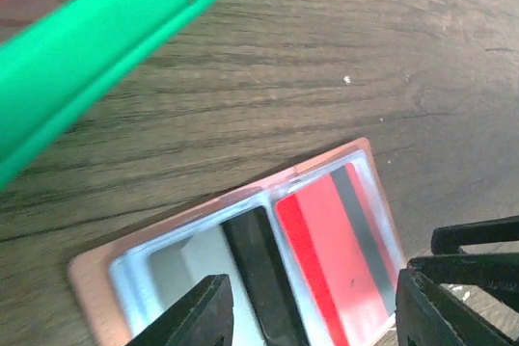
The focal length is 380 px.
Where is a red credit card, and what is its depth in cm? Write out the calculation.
Location: (326, 217)
Endpoints: (312, 182), (376, 332)
Size in the image = sqrt((376 - 312)^2 + (332 - 182)^2) = 163 px
Real size ≈ 8.7 cm
Depth = focal length * real size / size in the image = 380 * 8.7 / 163 = 20.3 cm
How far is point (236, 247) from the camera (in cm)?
15.5
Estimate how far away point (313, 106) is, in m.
0.21
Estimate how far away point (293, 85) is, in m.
0.20
